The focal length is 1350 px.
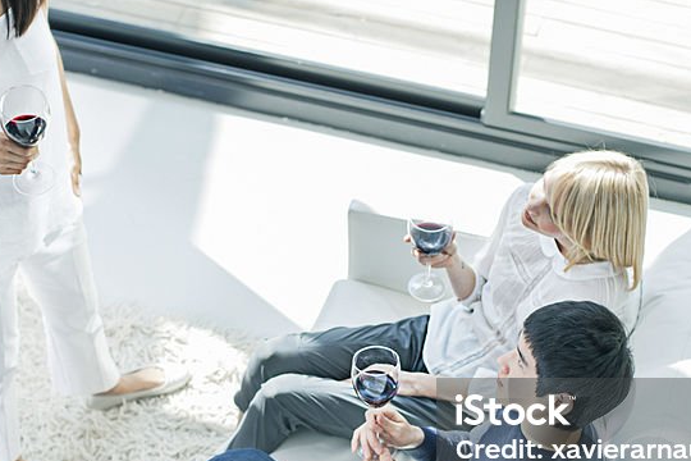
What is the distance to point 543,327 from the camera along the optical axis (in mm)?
2181

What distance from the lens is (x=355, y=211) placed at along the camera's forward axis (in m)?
3.13

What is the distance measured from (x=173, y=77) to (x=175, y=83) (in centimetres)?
2

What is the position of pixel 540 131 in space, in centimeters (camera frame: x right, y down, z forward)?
(60, -30, 417)

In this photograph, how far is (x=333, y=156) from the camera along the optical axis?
430 centimetres

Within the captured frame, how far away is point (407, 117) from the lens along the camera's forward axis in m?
4.31

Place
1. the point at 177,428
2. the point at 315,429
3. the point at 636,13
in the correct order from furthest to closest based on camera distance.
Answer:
1. the point at 636,13
2. the point at 177,428
3. the point at 315,429

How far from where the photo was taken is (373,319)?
10.3ft

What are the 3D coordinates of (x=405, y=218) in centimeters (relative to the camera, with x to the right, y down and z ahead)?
(14, -3, 309)

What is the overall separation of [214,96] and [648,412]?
8.06ft

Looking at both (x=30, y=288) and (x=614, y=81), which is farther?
(x=614, y=81)

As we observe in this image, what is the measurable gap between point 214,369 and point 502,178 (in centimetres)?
122

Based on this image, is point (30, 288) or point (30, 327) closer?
point (30, 288)

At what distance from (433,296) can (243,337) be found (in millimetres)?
770

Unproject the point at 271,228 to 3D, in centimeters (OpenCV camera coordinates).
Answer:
(-22, -1, 401)

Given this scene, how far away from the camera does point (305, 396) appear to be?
109 inches

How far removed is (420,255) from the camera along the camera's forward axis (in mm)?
2787

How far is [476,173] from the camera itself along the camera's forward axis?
4226 mm

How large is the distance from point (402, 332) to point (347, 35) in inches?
63.9

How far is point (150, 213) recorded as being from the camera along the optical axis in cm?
405

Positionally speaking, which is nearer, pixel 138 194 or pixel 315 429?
pixel 315 429

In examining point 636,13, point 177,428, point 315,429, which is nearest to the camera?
point 315,429

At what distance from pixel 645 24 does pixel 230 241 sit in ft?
4.47
